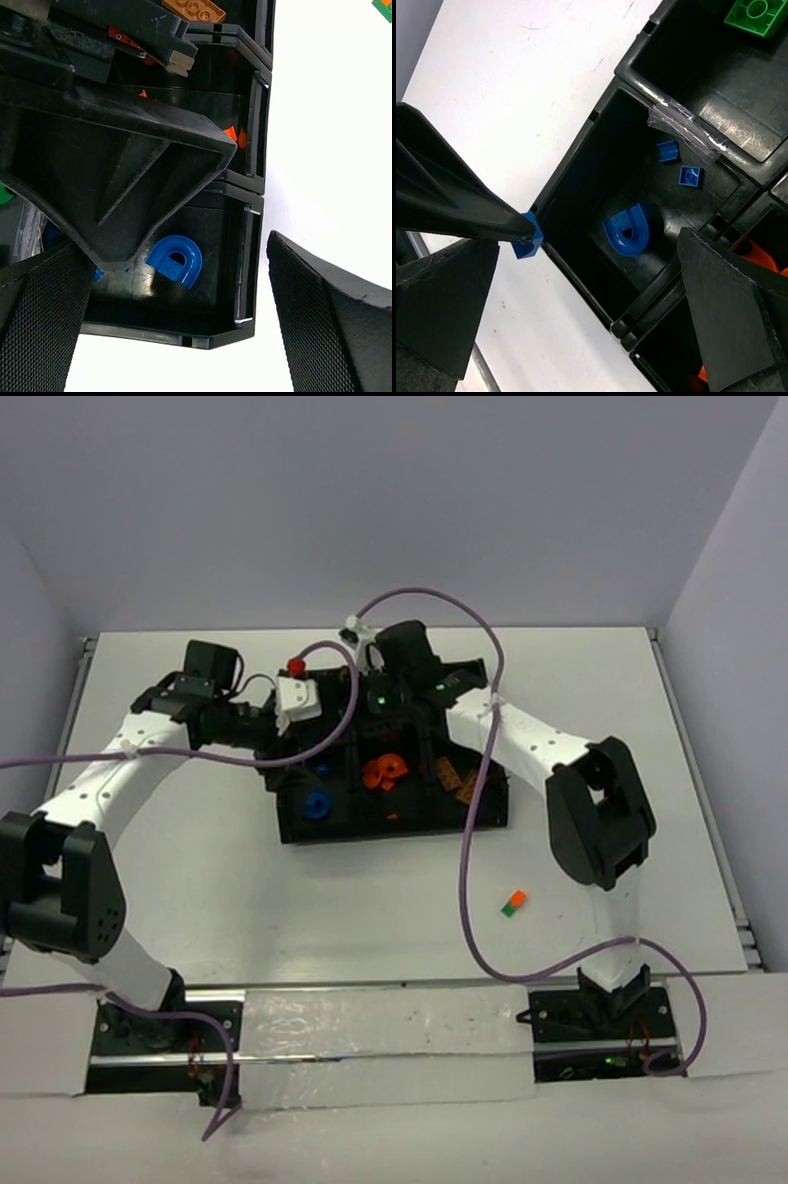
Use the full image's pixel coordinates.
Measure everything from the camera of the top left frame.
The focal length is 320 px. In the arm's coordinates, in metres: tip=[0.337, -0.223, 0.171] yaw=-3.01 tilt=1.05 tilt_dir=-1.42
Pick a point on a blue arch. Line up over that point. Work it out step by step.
Blue arch: pixel (175, 261)
Going straight down, the gripper lands at: (193, 243)
Error right in the picture: about -0.016 m
Error up in the picture: about -0.016 m
Picture right, in the arm's axes = (cos(yaw), sin(yaw)) = (cos(-3.01), sin(-3.01)) = (-0.991, -0.131)
Picture up, in the arm's axes = (-sin(yaw), cos(yaw)) = (0.131, -0.991)
Move = error right * picture right + error up * picture up = -0.016 * (-0.991, -0.131) + (-0.016) * (0.131, -0.991) = (0.014, 0.018) m
Goal = tip + move = (0.337, -0.223) + (0.014, 0.018) = (0.351, -0.205) m
Distance to move = sqrt(0.014^2 + 0.018^2) = 0.023 m
Lined up already (within 0.02 m)? 0.023 >= 0.02, so no
